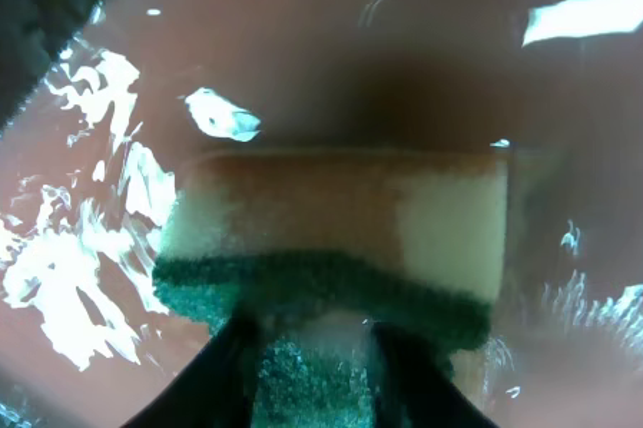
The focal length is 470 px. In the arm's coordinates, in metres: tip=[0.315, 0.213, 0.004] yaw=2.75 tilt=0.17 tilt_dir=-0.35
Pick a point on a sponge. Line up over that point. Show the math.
Sponge: pixel (334, 249)
Where the gripper would land: (308, 336)
Gap right in the image ≈ 0.005 m
Gap up in the image ≈ 0.026 m
Image right, in the arm's axes = (cos(yaw), sin(yaw)) = (cos(2.75), sin(2.75)) = (-0.924, 0.382)
Image up, in the arm's axes = (-sin(yaw), cos(yaw)) = (-0.382, -0.924)
Move = gap right × image right + gap up × image up = 0.005 × (-0.924, 0.382) + 0.026 × (-0.382, -0.924) = (-0.015, -0.022) m
Goal = tip + move = (0.315, 0.213) + (-0.015, -0.022) = (0.300, 0.191) m
Distance to move = √((-0.015)² + (-0.022)²) = 0.027 m
Lined up to begin with (within 0.02 m)? 0.027 ≥ 0.02, so no
